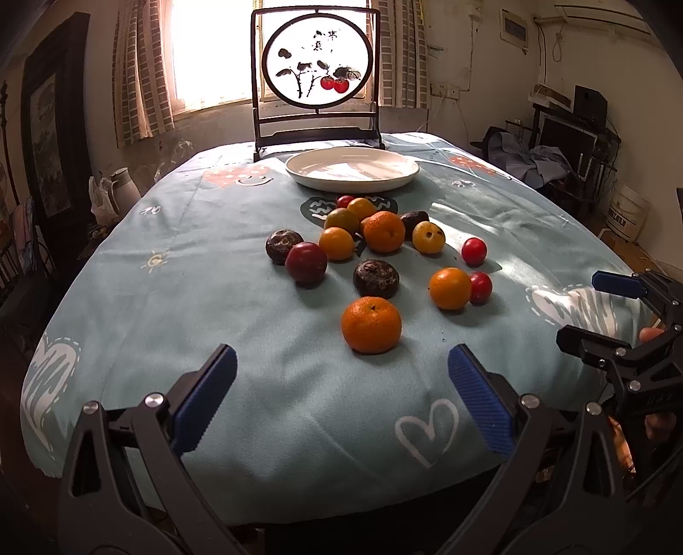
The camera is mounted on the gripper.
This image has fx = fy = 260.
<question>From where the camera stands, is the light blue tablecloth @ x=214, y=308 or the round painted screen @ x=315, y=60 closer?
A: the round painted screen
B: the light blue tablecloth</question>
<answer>B: the light blue tablecloth</answer>
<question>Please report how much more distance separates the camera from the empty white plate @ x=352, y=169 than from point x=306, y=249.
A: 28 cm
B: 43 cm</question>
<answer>A: 28 cm</answer>
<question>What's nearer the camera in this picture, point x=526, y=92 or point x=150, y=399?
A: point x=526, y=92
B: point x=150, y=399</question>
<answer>B: point x=150, y=399</answer>
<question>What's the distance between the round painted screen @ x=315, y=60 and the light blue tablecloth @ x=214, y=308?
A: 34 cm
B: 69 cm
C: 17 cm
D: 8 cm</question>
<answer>B: 69 cm</answer>
